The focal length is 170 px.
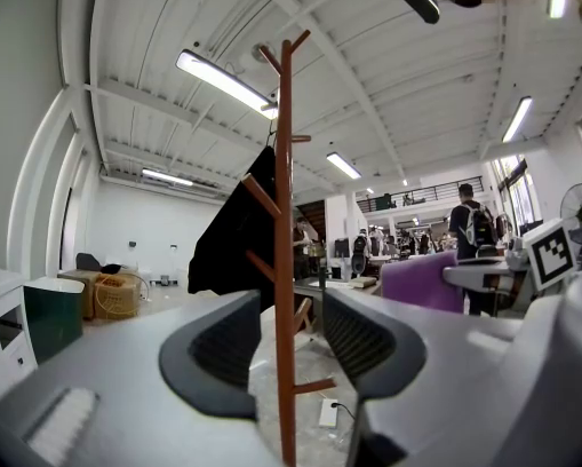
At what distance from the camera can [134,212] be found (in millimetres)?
3149

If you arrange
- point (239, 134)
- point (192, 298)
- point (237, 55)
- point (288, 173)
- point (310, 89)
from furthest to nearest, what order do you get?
point (192, 298) → point (239, 134) → point (310, 89) → point (237, 55) → point (288, 173)

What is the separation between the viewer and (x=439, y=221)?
11.686ft

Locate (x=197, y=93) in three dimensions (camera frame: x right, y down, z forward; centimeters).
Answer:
(-115.9, -164.5, 152.0)

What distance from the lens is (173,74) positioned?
1199 millimetres

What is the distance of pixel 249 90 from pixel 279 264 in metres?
1.747

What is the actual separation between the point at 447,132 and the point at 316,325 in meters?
3.600

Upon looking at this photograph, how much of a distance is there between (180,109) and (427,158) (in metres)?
4.683

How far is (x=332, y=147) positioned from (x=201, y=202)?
3.503 m

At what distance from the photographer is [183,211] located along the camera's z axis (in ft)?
12.960

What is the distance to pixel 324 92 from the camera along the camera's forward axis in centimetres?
159.6

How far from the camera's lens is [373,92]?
1.524 metres

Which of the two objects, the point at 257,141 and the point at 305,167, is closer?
the point at 257,141

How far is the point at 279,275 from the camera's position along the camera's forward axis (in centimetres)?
29.0

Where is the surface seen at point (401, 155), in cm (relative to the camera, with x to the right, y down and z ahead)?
(228.9, -155.0, 292.5)

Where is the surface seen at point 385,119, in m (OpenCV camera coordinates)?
(1.401, -1.630, 1.986)

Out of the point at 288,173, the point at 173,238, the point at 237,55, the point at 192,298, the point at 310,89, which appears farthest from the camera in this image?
the point at 173,238

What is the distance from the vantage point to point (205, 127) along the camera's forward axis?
1997 mm

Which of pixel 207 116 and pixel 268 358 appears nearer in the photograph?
pixel 268 358

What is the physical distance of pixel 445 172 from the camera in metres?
2.962

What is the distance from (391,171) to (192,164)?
465.7 cm

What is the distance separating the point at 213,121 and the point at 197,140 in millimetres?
617
